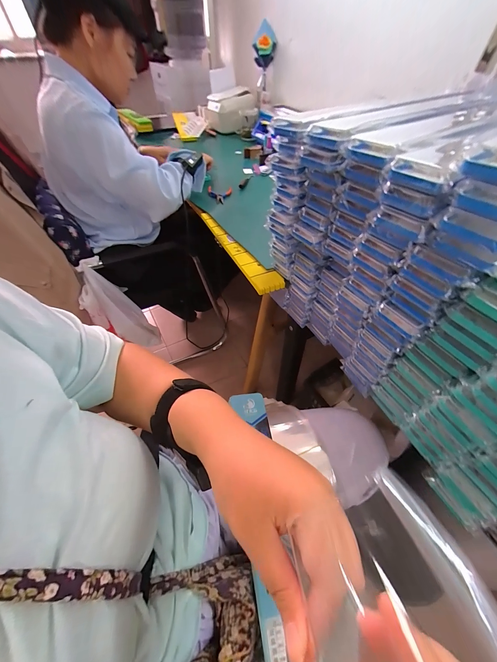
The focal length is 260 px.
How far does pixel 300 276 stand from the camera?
483 mm

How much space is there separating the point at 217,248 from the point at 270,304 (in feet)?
1.814

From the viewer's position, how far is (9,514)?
0.445 ft

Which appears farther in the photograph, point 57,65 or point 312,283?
point 57,65

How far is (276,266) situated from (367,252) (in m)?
0.239

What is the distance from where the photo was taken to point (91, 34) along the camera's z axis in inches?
29.40

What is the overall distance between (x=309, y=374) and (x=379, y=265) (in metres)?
0.661

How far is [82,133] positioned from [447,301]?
0.914 meters

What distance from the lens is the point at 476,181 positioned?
199 millimetres

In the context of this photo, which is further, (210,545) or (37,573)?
(210,545)

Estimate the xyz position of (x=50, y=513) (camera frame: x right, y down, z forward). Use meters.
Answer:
(-0.115, 0.107, 0.150)

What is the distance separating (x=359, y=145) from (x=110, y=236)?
0.846 meters

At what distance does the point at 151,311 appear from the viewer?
1.431 meters

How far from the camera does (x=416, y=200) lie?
241 millimetres

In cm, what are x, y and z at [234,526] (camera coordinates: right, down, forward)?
(-0.9, 12.1, 15.9)

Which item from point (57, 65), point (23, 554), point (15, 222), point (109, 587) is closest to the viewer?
point (23, 554)

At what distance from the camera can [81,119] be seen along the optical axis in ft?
2.251

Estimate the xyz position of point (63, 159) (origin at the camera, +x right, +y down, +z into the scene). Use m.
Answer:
(-0.538, -0.499, 0.747)

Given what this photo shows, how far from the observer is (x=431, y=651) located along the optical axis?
3.97 inches

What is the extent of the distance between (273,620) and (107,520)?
0.244 meters

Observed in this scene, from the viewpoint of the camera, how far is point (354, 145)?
28.4cm

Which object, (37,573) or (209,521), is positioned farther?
(209,521)

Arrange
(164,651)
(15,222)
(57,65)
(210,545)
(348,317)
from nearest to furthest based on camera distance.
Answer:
(164,651) → (210,545) → (348,317) → (15,222) → (57,65)
